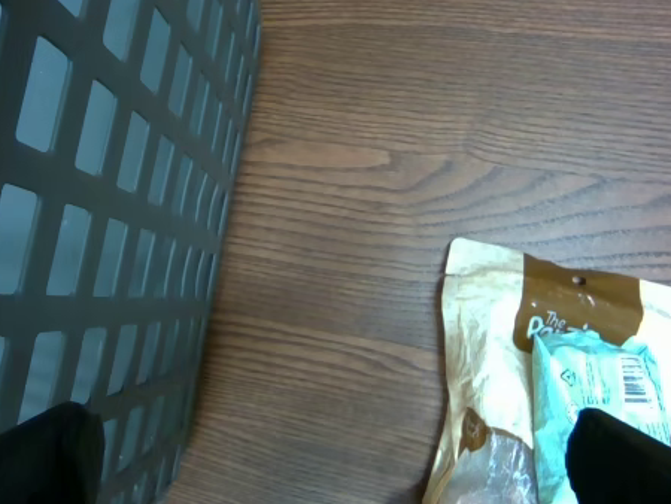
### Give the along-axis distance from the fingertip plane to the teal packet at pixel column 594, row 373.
The teal packet at pixel column 594, row 373: 0.125 m.

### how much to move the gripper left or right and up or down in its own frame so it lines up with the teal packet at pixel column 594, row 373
Move 0.138 m right and 0.088 m down.

